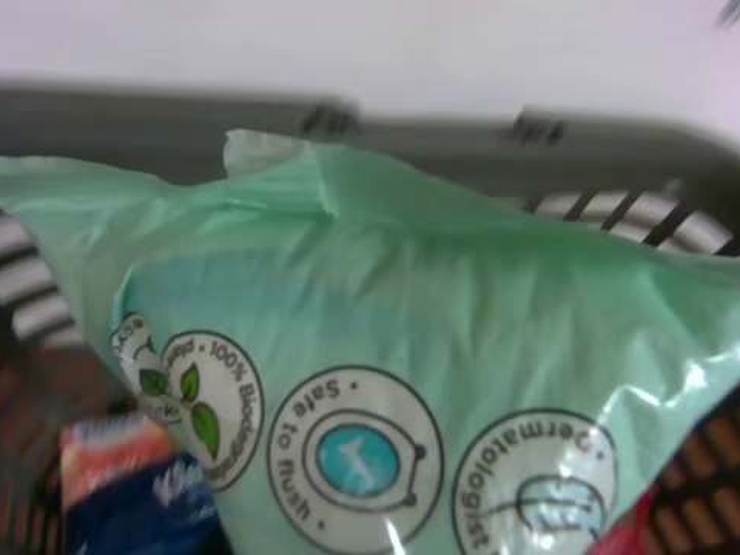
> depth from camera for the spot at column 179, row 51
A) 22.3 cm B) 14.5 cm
A
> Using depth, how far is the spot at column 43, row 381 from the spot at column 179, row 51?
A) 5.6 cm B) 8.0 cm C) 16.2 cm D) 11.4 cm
C
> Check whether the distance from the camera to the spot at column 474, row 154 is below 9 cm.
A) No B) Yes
A
